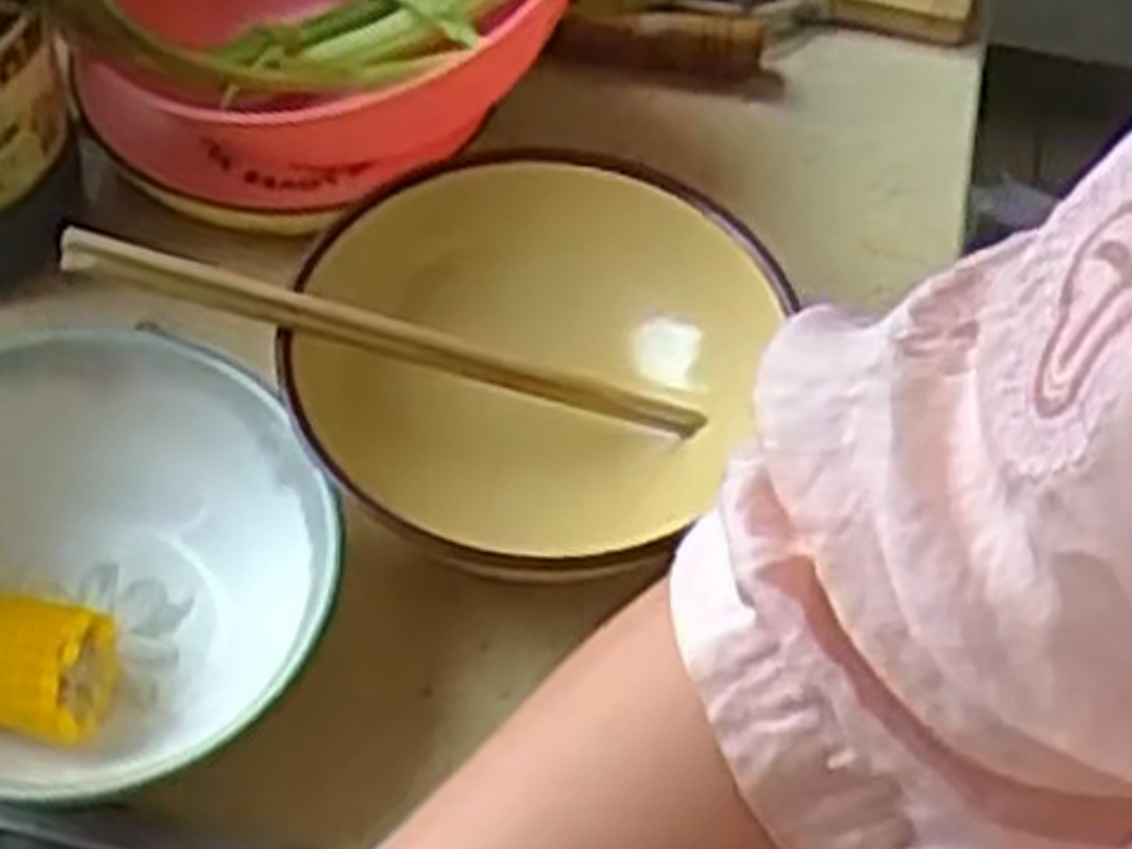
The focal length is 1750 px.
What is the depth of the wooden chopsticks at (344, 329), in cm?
60.6
